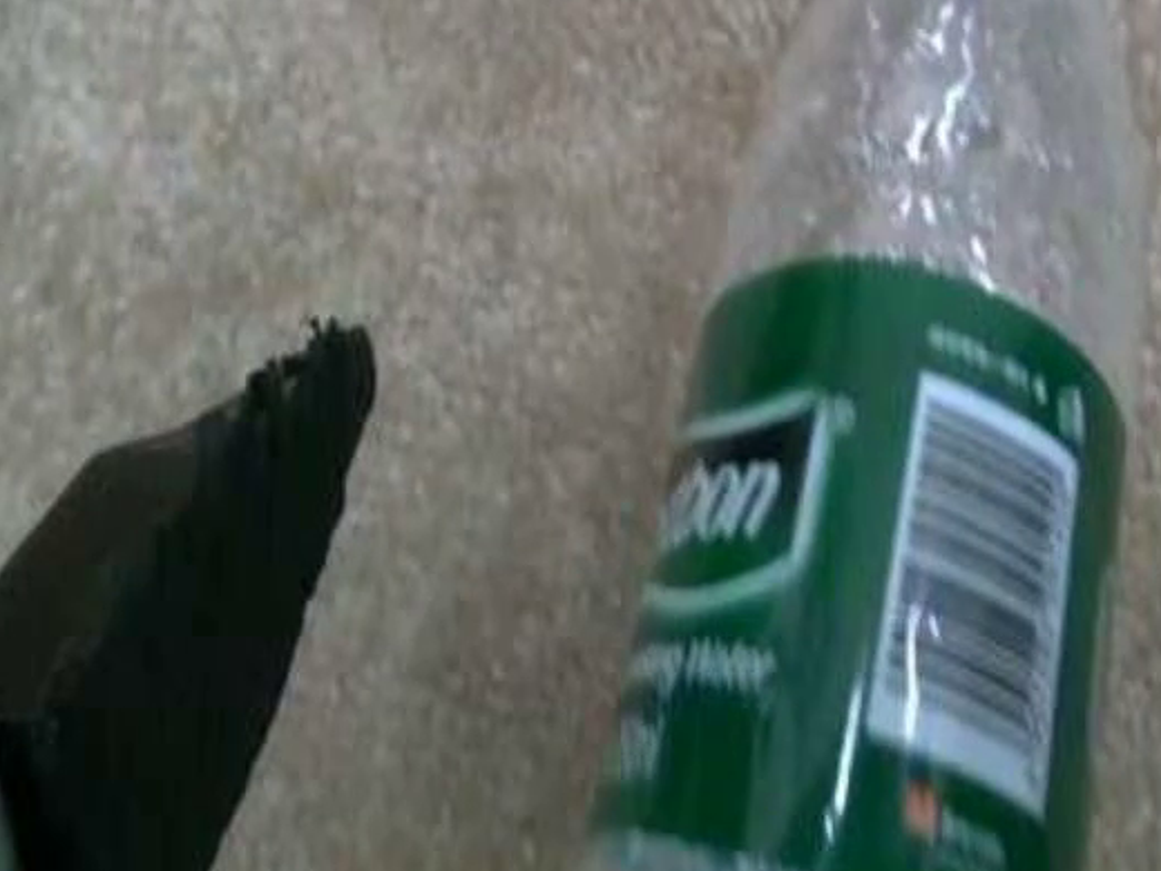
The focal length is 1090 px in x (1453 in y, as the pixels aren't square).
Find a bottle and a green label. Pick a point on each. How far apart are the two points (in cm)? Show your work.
Bottle: pixel (836, 856), depth: about 10.5 cm
Green label: pixel (858, 688), depth: about 10.9 cm
Gap in the image plane: about 1.2 cm
Depth gap = 10.9 - 10.5 = 0.4 cm
Straight-line distance = sqrt(gap in the image plane^2 + depth gap^2) = sqrt(1.2^2 + 0.4^2) = 1.3 cm
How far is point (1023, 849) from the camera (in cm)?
10.9
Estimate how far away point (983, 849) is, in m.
0.106
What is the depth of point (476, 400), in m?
0.184
